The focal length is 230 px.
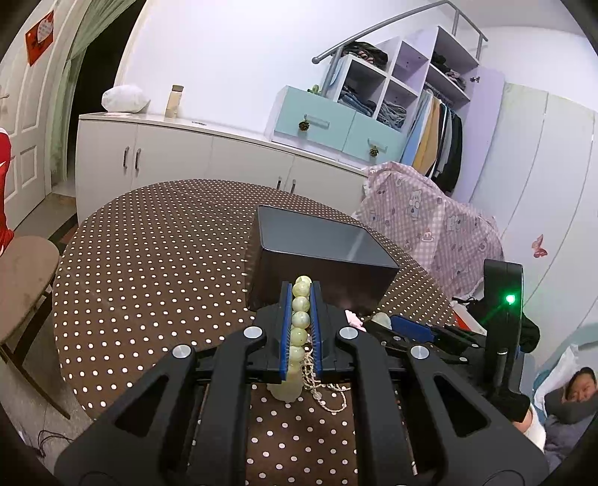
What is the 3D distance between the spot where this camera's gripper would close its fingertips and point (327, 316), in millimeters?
49

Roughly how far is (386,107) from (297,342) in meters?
1.363

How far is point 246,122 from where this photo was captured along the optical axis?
1.285 metres

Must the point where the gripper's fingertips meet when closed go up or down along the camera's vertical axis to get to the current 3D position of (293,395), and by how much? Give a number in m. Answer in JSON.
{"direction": "down", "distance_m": 0.078}

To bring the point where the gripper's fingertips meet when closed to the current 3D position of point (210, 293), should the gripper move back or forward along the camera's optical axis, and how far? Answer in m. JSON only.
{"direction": "forward", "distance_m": 0.066}

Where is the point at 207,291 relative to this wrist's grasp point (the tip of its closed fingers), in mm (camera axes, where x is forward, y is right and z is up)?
(66, -86, -22)

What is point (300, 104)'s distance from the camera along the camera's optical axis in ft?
3.205

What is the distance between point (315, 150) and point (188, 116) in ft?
2.697

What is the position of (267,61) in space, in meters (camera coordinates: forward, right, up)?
(1.119, -0.201, 1.025)

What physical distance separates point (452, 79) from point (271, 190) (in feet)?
5.078

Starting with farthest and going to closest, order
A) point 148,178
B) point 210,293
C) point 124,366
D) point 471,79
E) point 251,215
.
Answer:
point 471,79 → point 148,178 → point 251,215 → point 210,293 → point 124,366

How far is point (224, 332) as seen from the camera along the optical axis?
0.536 feet

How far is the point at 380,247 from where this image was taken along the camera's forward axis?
0.252 m

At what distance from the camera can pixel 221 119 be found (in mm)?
1237

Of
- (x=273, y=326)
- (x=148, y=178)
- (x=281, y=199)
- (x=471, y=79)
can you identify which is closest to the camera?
(x=273, y=326)

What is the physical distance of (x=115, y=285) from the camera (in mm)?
153

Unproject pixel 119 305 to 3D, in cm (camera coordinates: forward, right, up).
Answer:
(13.8, -14.8, -6.2)

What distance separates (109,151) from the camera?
2.479 ft

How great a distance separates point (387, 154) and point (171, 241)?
121.5 centimetres

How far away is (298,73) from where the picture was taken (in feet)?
3.910

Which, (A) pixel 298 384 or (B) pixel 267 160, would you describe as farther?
(B) pixel 267 160

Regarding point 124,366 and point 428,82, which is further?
point 428,82

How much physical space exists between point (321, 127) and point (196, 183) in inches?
32.16

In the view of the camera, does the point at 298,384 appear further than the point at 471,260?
No

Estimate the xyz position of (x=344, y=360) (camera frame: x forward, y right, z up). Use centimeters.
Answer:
(6.2, 1.3, -4.0)

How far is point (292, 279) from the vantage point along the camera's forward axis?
0.189 meters

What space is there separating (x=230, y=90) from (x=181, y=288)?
1.363m
